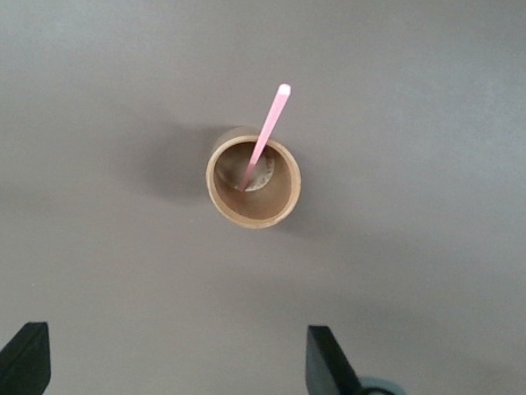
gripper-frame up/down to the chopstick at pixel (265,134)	2.8 inches up
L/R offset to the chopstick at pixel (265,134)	2.2 inches to the right
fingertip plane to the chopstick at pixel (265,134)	7.5 inches
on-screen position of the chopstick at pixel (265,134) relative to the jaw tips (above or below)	above
